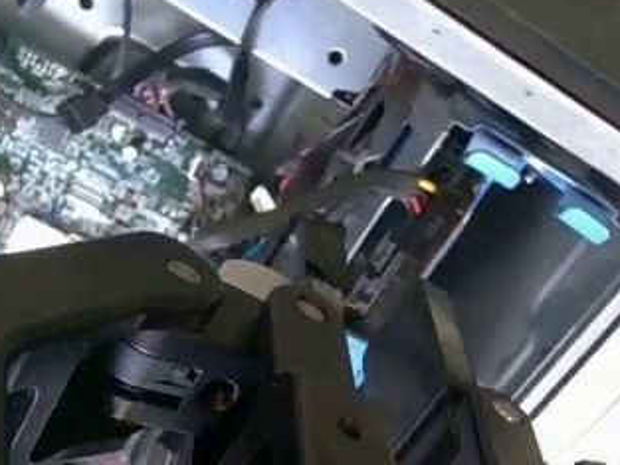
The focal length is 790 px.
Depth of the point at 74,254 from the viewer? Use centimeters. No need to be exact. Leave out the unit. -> 10
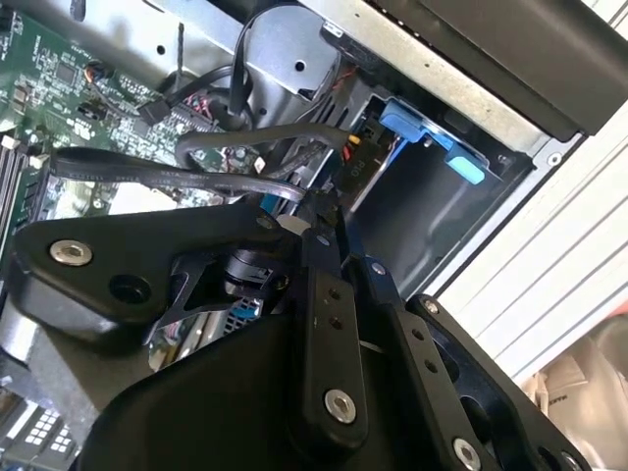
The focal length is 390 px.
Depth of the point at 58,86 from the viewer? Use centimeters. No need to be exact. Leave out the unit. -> 27
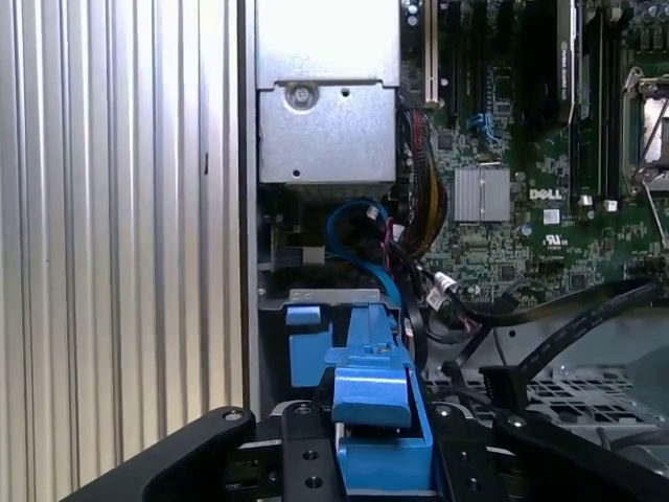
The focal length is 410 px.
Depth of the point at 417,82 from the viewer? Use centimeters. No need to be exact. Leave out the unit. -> 32
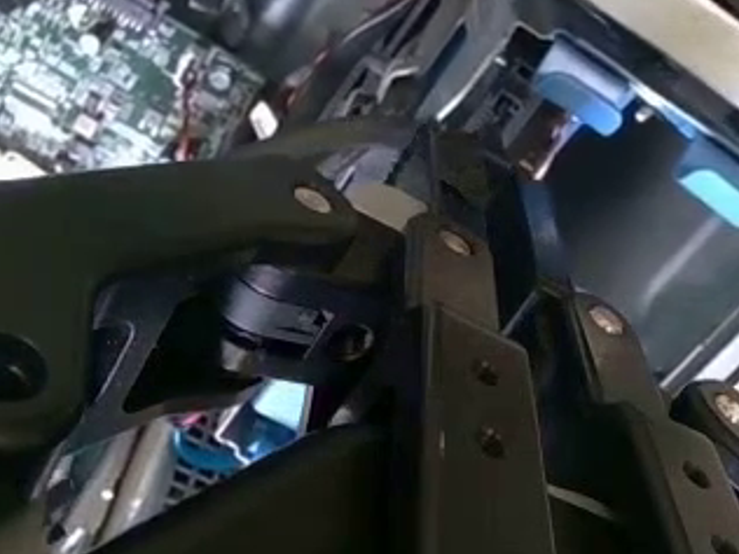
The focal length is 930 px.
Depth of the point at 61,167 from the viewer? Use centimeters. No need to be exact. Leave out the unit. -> 32
